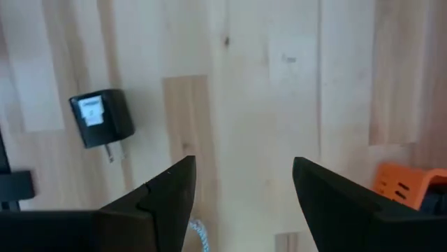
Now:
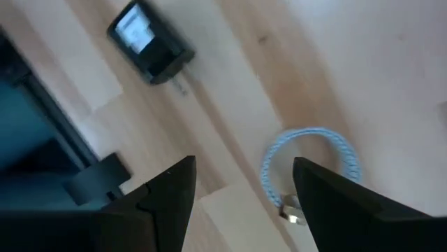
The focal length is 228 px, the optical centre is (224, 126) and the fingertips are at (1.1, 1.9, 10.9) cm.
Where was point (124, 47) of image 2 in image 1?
[78, 116]
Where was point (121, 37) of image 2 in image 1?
[79, 109]
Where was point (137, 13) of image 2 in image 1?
[99, 101]
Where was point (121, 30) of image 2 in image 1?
[81, 105]
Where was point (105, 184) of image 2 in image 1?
[7, 194]
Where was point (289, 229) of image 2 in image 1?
out of view
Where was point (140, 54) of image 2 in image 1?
[88, 127]
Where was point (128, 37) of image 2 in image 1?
[84, 113]
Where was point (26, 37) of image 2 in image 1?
out of view
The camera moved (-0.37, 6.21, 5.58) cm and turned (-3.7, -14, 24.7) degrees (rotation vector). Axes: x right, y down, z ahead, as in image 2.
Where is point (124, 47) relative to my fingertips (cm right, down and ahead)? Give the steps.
In image 1: (78, 116)
Lens distortion: small
With the camera's turn undone = (78, 116) rotated by (3.7, 14, -24.7) degrees = (151, 148)
Shift in y = 148 - 47 = 101 px
Pixels from centre = 148 - 126 = 22 px
Depth = (focal length * move down - pixels from centre * move ahead) / shift = (228 * 6.21 - 22 * 5.58) / 101 = (1415.88 - 122.76) / 101 = 1293.12 / 101 = 12.8 cm
Right of the camera = (x - centre x) * depth / focal length = (124 - 224) * 12.8 / 228 = -5.6 cm
Down from the camera = (y - centre y) * depth / focal length = (47 - 126) * 12.8 / 228 = -4.4 cm
From the fingertips = (right, down, depth) - fingertips = (-5.6, -4.4, 12.8) - (1.1, 1.9, 10.9) = (-6.7, -6.3, 1.9) cm
Would the fingertips close on that exact spot? no
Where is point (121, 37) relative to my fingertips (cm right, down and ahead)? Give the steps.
In image 1: (79, 109)
Lens distortion: small
With the camera's turn undone = (79, 109) rotated by (3.7, 14, -24.7) degrees = (149, 142)
Shift in y = 142 - 37 = 105 px
Pixels from centre = 142 - 126 = 16 px
Depth = (focal length * move down - pixels from centre * move ahead) / shift = (228 * 6.21 - 16 * 5.58) / 105 = (1415.88 - 89.28) / 105 = 1326.6 / 105 = 12.6 cm
Right of the camera = (x - centre x) * depth / focal length = (121 - 224) * 12.6 / 228 = -5.7 cm
Down from the camera = (y - centre y) * depth / focal length = (37 - 126) * 12.6 / 228 = -4.9 cm
From the fingertips = (right, down, depth) - fingertips = (-5.7, -4.9, 12.6) - (1.1, 1.9, 10.9) = (-6.8, -6.8, 1.7) cm
Would the fingertips close on that exact spot? no
